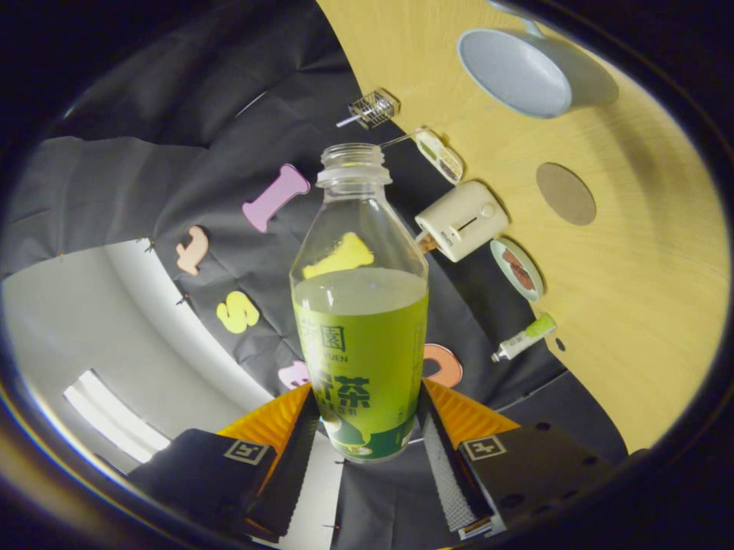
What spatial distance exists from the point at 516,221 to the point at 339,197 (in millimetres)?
571

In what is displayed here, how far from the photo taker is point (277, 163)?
75.7 centimetres

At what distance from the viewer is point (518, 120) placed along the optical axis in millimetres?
231

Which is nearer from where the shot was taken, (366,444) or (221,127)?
(366,444)

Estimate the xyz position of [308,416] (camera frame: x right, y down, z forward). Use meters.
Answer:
(-0.028, 0.078, 0.097)

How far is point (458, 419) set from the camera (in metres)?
0.081

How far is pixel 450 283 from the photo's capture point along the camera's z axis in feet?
2.520

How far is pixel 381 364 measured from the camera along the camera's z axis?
87 millimetres

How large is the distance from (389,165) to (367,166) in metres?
0.701

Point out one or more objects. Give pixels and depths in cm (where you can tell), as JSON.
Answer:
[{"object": "small wire basket", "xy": [372, 108]}, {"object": "small tube", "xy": [524, 337], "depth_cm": 64.8}, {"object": "oval tag", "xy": [440, 155], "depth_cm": 55.9}, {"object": "cream toaster-like box", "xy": [461, 220], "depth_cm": 52.0}, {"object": "round tin", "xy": [517, 268], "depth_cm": 61.3}, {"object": "round brown coaster", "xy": [566, 193], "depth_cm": 26.3}]

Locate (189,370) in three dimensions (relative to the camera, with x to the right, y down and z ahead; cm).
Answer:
(-106.4, 64.3, 106.7)

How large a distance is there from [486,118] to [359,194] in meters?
0.404

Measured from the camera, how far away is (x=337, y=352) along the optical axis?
85 mm

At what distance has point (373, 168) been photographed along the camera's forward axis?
9.4 centimetres

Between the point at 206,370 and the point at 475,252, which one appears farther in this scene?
the point at 206,370

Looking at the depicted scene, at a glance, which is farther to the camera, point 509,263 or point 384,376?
point 509,263

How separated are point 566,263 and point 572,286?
0.081 metres

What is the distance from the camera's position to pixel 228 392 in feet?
3.817
